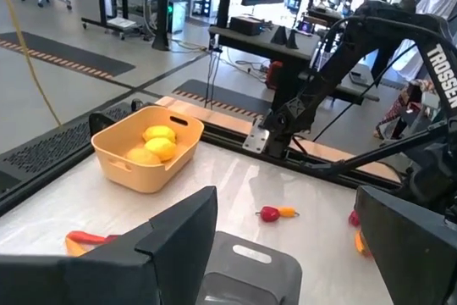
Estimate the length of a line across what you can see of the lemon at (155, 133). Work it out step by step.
Actual span ≈ 7.1 cm
Edges: (143, 133), (175, 133)
Apparent span = 175 − 143 = 32 px
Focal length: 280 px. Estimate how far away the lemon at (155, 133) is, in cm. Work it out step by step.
Distance = focal length × actual span ÷ apparent span = 280 × 7.1 ÷ 32 = 62.1 cm
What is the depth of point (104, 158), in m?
0.479
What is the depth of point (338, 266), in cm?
47.3
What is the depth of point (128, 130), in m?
0.577
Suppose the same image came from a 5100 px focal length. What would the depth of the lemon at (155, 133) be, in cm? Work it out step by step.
Distance = focal length × actual span ÷ apparent span = 5100 × 7.1 ÷ 32 = 1131.6 cm
